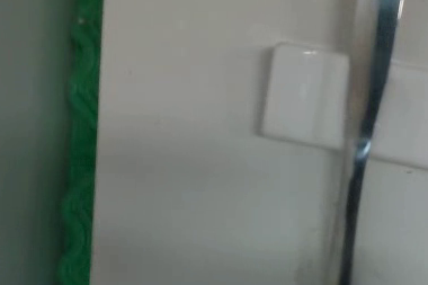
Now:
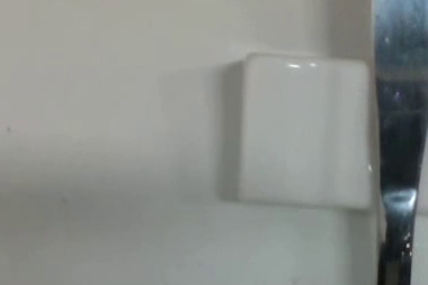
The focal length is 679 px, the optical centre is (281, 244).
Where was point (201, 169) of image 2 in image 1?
[242, 114]
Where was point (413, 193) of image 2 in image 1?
[368, 144]
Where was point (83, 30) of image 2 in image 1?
[182, 17]
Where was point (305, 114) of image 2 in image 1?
[307, 85]
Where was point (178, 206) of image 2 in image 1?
[225, 136]
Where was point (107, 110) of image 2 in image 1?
[189, 69]
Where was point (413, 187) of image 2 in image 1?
[369, 141]
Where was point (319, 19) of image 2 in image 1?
[330, 25]
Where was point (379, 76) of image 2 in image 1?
[355, 65]
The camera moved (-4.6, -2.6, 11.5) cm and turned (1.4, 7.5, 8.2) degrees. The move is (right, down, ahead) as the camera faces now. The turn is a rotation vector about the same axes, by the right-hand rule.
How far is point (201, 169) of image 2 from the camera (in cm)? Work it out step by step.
In image 1: (242, 114)
Lens distortion: small
Corrected for the turn = (242, 114) rotated by (-1.4, -7.5, -8.2) degrees = (135, 142)
Shift in x = 135 - 201 = -66 px
Pixels from centre = 135 - 281 = -146 px
Depth = (focal length * move right - pixels from centre * move ahead) / shift = (679 * (-4.6) - (-146) * 11.5) / (-66) = (-3123.4 - (-1679)) / (-66) = -1444.4 / (-66) = 21.9 cm
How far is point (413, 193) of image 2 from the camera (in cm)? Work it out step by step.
In image 1: (368, 144)
Lens distortion: small
Corrected for the turn = (368, 144) rotated by (-1.4, -7.5, -8.2) degrees = (265, 157)
Shift in x = 265 - 413 = -148 px
Pixels from centre = 265 - 281 = -16 px
Depth = (focal length * move right - pixels from centre * move ahead) / shift = (679 * (-4.6) - (-16) * 11.5) / (-148) = (-3123.4 - (-184)) / (-148) = -2939.4 / (-148) = 19.9 cm
